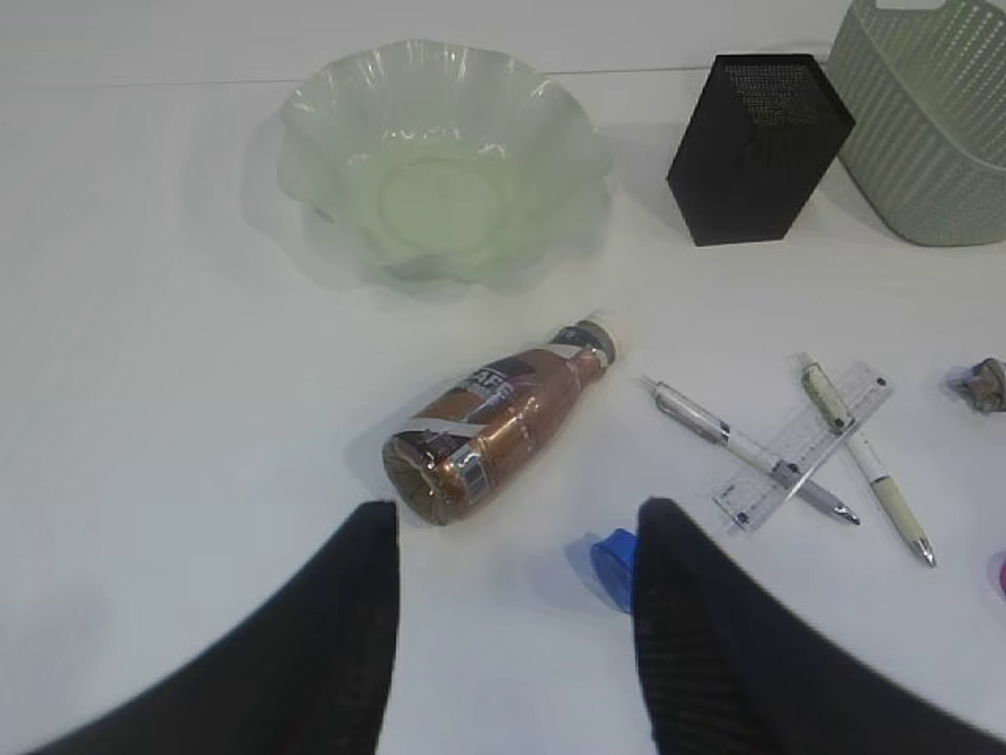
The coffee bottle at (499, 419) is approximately 2.1 in in width.
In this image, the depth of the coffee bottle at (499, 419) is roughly 15.6 in.
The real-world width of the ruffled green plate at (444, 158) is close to 8.3 in.
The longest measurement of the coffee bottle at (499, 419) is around 6.0 in.
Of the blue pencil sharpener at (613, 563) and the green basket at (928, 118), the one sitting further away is the green basket.
